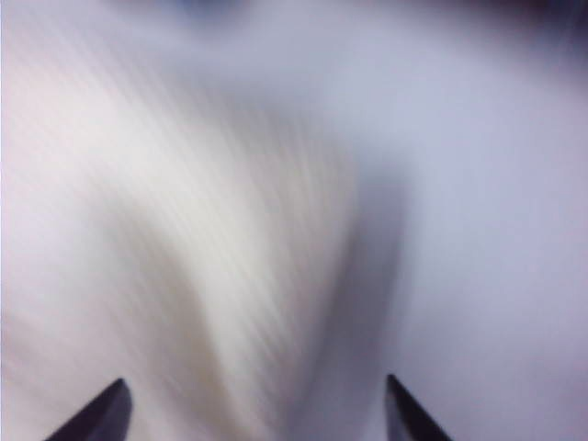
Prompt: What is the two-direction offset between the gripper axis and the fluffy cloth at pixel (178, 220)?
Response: 5.4 cm left and 2.8 cm down

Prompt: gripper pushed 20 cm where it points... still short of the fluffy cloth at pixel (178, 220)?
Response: No

